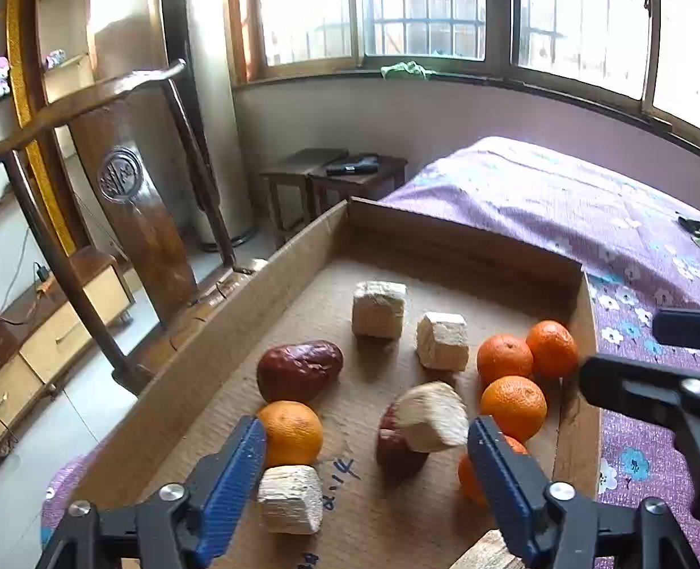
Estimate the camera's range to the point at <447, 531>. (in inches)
~4.8 inches
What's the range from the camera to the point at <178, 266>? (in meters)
~0.662 meters
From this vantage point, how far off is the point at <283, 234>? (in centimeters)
~167.1 centimeters
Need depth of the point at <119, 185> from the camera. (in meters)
~0.521 meters
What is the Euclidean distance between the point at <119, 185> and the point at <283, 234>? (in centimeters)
~115.5 centimeters
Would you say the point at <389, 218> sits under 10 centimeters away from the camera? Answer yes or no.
no
